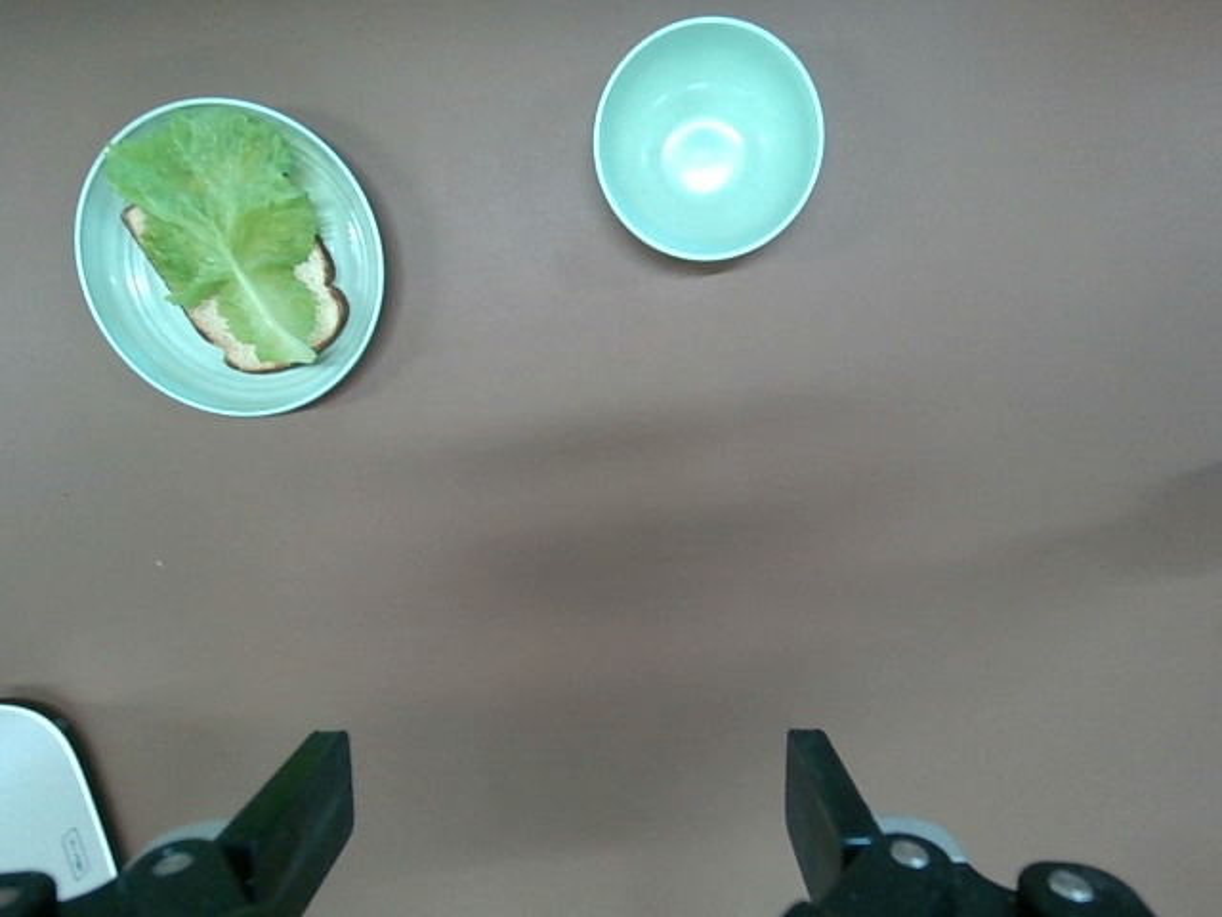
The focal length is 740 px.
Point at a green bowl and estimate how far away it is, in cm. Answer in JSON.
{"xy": [711, 113], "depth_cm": 46.3}
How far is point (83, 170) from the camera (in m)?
0.49
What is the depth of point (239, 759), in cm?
58.1
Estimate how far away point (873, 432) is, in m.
0.52
